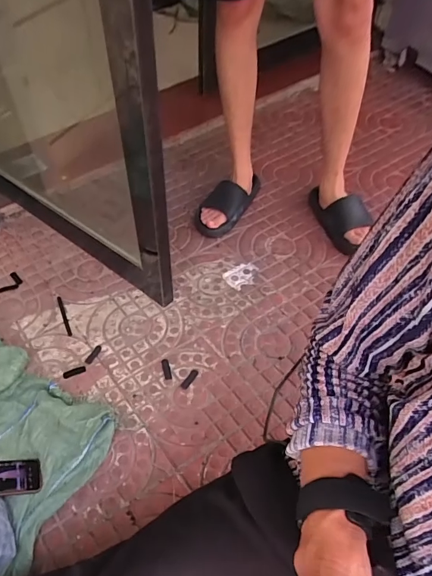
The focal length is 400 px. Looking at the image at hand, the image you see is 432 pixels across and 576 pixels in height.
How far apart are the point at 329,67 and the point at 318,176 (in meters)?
0.502

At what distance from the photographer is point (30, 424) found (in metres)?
0.797

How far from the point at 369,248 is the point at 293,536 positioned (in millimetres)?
316

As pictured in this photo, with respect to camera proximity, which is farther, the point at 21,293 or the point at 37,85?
the point at 37,85

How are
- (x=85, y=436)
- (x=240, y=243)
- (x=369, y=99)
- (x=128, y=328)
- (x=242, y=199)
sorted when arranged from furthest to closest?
(x=369, y=99)
(x=242, y=199)
(x=240, y=243)
(x=128, y=328)
(x=85, y=436)

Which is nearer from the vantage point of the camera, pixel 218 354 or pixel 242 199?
pixel 218 354

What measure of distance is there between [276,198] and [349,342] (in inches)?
47.60

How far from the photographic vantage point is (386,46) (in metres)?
2.258

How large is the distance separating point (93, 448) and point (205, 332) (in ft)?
1.321

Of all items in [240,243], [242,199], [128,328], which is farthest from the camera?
[242,199]

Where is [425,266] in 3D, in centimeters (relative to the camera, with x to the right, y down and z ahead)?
(10.6, -0.7, 22.9)

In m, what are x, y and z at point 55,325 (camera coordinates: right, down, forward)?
(-0.429, 0.102, 1.019)

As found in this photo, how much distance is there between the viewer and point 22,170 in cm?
147.8

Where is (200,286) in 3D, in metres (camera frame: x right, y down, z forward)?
(-0.050, 0.006, 1.144)

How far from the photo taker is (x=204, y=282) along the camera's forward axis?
3.787 feet

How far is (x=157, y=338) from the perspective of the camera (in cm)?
100.4

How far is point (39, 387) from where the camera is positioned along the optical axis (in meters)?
0.862

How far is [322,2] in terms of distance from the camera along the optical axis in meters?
1.010

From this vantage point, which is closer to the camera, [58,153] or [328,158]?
[328,158]

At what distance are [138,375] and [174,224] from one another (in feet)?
1.907

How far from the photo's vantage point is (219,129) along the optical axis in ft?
5.767

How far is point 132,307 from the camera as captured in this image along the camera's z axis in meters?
1.082

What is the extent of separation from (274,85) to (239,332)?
1342 millimetres
